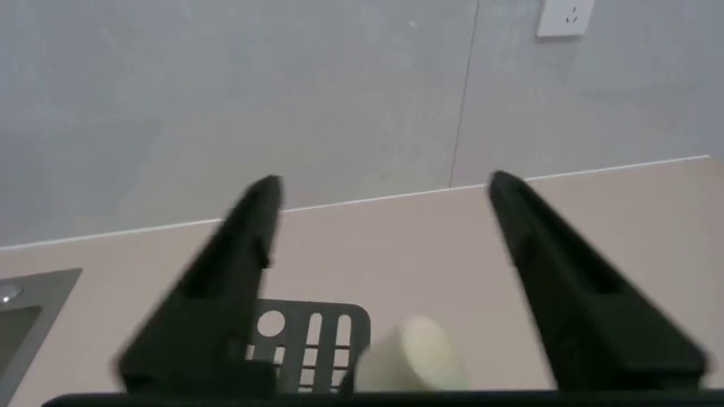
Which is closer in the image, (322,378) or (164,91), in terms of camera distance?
(322,378)

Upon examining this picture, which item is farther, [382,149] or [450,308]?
[382,149]

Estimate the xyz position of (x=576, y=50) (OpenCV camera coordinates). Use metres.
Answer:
(0.339, -0.255, 0.590)

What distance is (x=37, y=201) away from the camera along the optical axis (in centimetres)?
56.8

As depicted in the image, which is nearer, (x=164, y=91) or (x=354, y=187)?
(x=164, y=91)

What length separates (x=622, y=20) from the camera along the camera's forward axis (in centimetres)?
57.1

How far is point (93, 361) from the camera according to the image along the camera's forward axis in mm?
441

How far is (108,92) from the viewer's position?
50.5 cm

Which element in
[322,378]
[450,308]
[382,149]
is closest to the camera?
[322,378]

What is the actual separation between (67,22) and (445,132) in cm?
56.0

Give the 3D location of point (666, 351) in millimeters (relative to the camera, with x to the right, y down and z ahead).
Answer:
(56, 26, 68)

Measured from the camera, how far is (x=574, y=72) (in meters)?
0.619

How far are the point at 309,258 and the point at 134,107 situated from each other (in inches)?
13.07

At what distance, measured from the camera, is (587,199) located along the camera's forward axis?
2.358ft

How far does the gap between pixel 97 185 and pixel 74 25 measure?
231 mm

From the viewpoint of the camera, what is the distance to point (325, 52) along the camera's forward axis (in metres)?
0.540

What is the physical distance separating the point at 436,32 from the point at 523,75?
16.9cm

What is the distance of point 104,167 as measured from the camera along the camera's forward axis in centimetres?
56.1

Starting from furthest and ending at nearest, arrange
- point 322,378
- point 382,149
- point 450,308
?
point 382,149
point 450,308
point 322,378

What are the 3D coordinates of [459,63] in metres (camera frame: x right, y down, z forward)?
(0.150, -0.228, 0.579)

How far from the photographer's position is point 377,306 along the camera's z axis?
1.662 feet

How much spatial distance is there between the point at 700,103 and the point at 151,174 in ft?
3.242

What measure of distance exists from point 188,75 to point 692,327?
759mm
